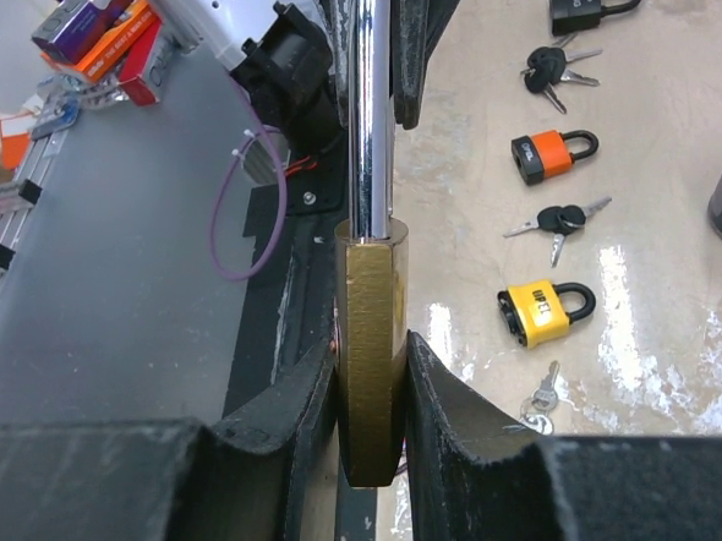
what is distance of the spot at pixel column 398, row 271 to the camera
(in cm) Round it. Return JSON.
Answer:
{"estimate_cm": 10}
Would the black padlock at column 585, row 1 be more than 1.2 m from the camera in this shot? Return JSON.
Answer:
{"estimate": false}
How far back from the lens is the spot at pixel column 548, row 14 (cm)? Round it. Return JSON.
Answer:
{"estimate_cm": 53}
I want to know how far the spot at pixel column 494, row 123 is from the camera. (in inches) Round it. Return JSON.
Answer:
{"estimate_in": 19}
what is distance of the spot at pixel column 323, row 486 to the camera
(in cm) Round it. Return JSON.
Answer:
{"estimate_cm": 10}
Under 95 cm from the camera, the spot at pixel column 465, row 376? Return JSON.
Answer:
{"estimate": true}
